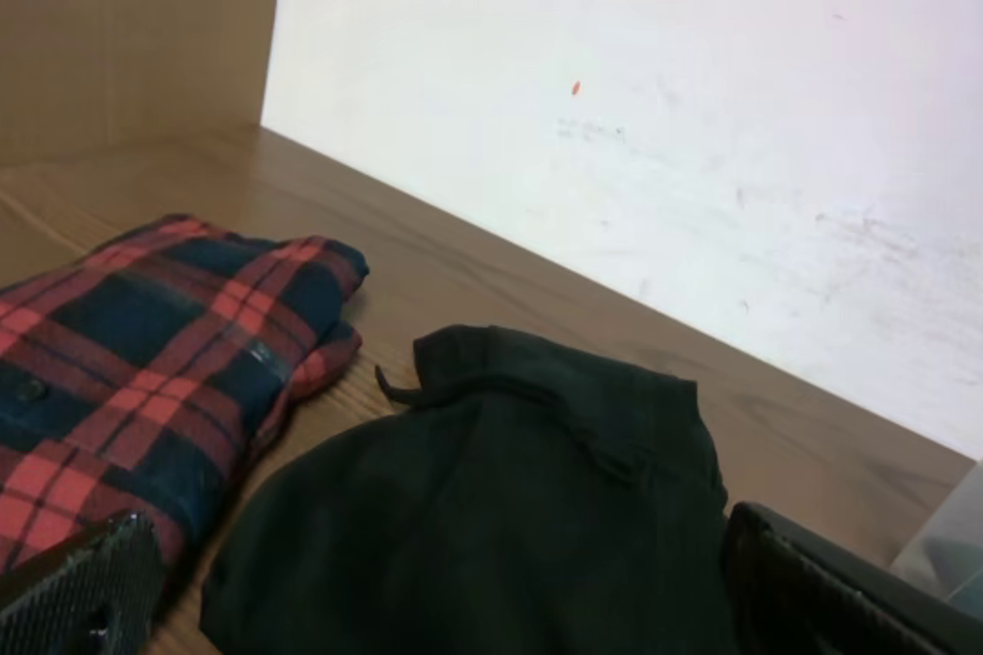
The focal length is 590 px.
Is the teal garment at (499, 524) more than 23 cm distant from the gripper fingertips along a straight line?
No
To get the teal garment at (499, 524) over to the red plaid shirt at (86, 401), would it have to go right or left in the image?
Left
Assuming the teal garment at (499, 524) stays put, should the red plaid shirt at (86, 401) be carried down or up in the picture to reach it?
Down
